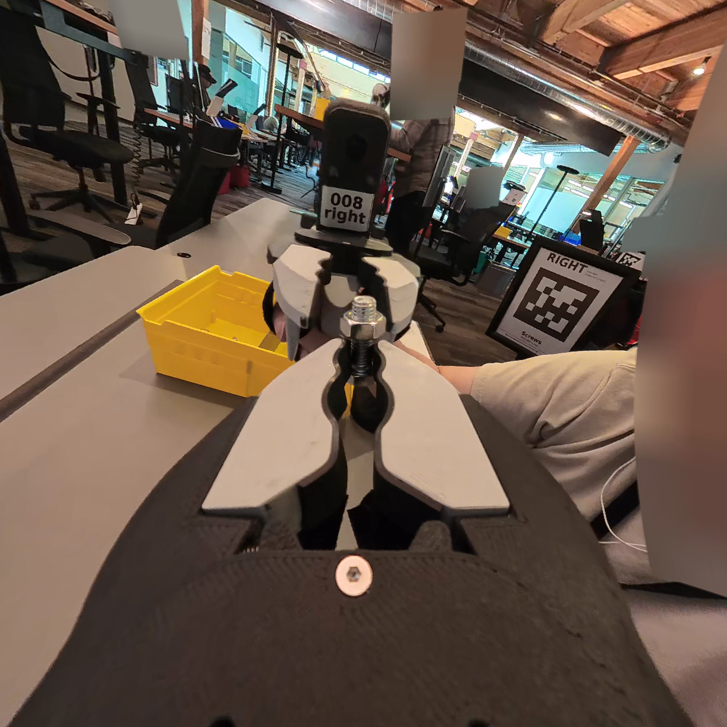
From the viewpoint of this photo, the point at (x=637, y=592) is 0.29m away.
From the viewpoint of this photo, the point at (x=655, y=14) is 3.68m away.
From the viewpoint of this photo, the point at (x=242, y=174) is 4.68m away.
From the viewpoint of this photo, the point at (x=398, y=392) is 0.10m away.
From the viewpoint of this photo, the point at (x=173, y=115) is 3.46m away.
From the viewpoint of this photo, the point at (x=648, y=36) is 4.05m away.
